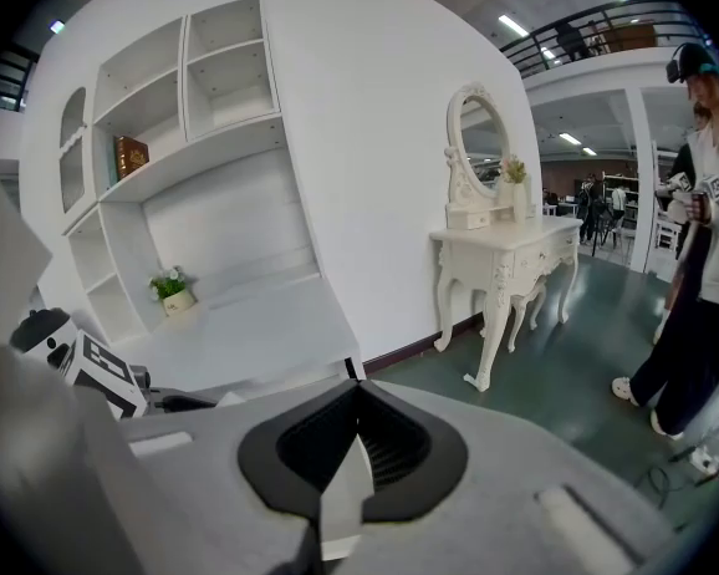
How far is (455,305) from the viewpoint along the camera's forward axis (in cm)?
119.9

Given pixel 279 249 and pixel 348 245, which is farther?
pixel 348 245

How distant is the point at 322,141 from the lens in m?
0.647

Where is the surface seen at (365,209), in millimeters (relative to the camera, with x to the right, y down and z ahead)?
(24, -347, 800)

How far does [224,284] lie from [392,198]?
2.762ft

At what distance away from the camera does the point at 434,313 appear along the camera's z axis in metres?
1.139

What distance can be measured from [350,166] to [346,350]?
755mm

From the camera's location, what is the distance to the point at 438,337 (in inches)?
48.37

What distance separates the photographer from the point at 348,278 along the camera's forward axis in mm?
888

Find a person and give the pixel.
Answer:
(699,247)

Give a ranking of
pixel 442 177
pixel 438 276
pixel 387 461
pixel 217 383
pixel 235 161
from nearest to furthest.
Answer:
pixel 387 461 → pixel 217 383 → pixel 235 161 → pixel 442 177 → pixel 438 276

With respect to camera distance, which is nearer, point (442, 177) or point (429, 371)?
point (442, 177)

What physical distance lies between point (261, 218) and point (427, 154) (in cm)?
82.9

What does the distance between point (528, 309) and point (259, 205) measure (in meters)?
2.106

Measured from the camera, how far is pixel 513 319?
1.304 meters

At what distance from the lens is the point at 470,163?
0.884 metres

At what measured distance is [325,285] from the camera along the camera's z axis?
1.707ft

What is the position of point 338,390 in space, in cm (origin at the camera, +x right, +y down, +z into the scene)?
(-1.1, 5.5, 9.3)
